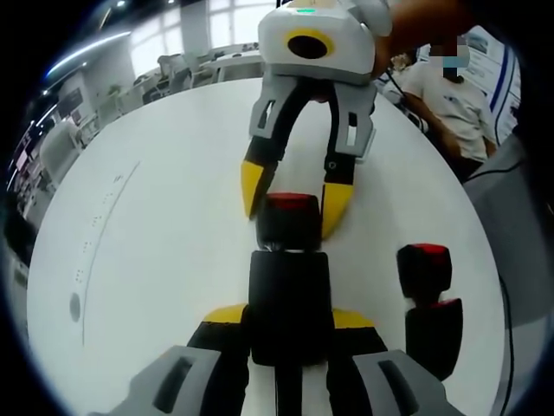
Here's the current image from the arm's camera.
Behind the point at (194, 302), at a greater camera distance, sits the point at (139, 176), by eighty-three millimetres.
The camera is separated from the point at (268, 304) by ninety-seven millimetres.
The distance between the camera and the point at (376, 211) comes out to one hundred seventy-eight millimetres.
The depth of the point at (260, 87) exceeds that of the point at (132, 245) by two hundred forty-seven millimetres.
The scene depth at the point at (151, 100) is two thousand seventy-four millimetres.
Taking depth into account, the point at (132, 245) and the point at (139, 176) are one hundred twenty-eight millimetres apart.
